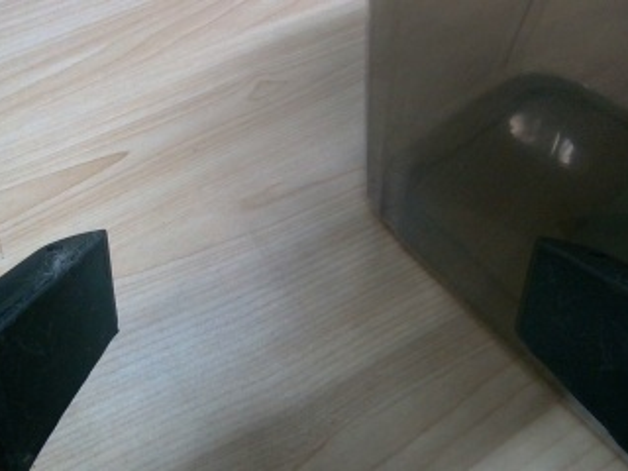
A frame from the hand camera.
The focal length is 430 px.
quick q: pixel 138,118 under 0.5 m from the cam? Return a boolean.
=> true
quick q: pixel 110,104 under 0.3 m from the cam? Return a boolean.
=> true
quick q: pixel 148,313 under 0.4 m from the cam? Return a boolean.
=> true
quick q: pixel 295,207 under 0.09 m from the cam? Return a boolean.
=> false
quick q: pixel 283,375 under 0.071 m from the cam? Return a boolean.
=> false
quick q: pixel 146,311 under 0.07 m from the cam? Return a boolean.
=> false
